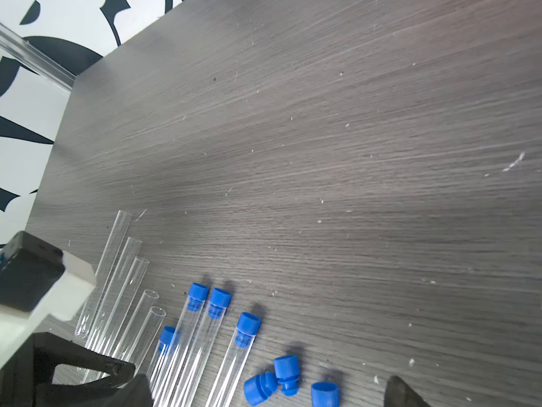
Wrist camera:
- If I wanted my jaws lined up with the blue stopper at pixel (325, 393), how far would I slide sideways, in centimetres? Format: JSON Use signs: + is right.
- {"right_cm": 2.7}
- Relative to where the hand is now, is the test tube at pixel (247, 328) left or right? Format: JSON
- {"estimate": "left"}
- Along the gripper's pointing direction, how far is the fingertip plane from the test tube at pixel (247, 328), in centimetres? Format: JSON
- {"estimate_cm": 8.2}
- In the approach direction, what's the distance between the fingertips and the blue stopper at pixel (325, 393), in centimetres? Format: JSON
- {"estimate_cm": 3.5}
